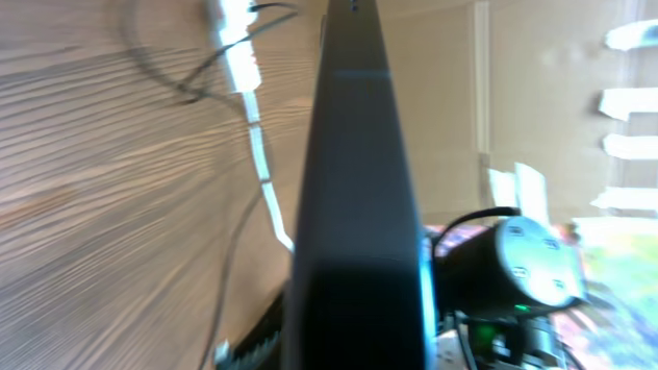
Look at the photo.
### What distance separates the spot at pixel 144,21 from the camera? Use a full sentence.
Measured from the camera, the spot at pixel 144,21 is 43.0 cm away.

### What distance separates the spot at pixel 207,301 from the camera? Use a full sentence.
Measured from the camera, the spot at pixel 207,301 is 51.2 cm away.

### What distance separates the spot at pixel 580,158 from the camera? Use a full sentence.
Measured from the camera, the spot at pixel 580,158 is 85.3 cm away.

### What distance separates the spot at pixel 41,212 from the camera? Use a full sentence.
Measured from the camera, the spot at pixel 41,212 is 31.3 cm away.

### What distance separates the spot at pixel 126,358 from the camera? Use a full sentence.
Measured from the camera, the spot at pixel 126,358 is 38.5 cm away.

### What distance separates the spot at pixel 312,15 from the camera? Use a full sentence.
Measured from the camera, the spot at pixel 312,15 is 96.0 cm away.

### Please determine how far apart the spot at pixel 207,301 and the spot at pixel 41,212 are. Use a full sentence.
The actual distance between the spot at pixel 207,301 and the spot at pixel 41,212 is close to 26.4 cm.

